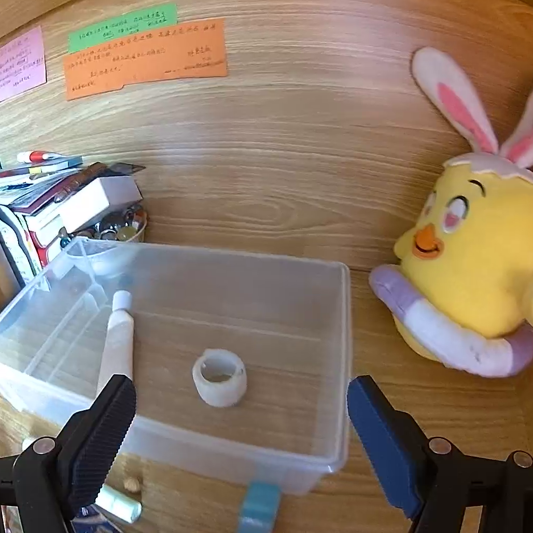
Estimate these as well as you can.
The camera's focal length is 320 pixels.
- If you're looking at the small blue block at (256, 512) in the image and want to look at the tube next, which way do you shift your gaze, left or right?
- left
- When passing the small blue block at (256, 512) over to the tube, does the object travel rightward in the photo?
- no
- To put the chick dead centre, is aiming the camera a bit more to the right the correct fix?
- yes
- A rangefinder aimed at the tape roll accidentally measured the small blue block at (256, 512) instead. Is the resulting reading for the tape roll too high or too low?
- too low
- If the camera pans right, does the chick leave the frame earlier or later than whatever is at the centre right now?
- later
